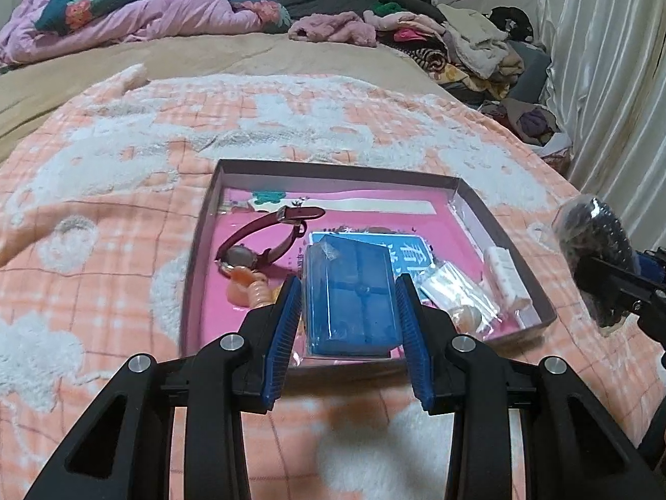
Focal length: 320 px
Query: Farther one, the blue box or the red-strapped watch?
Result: The red-strapped watch is the farther one.
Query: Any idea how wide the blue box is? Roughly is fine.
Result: About 3 centimeters.
